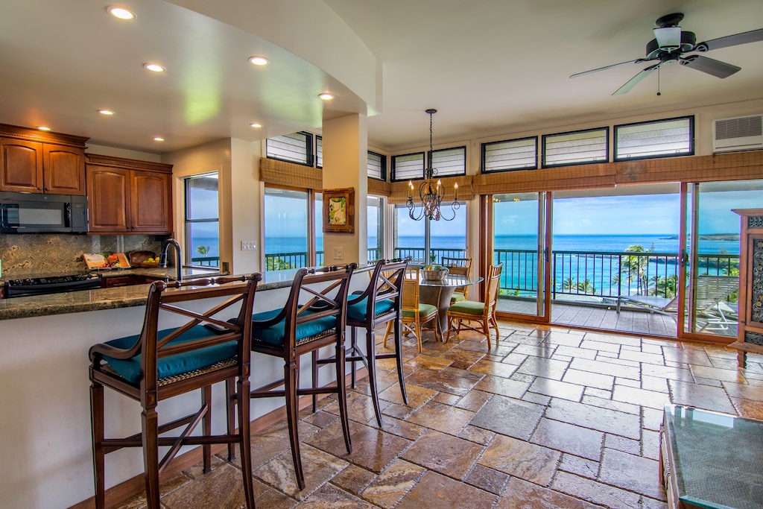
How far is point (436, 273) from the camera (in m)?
4.582
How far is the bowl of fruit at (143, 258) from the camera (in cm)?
480.1
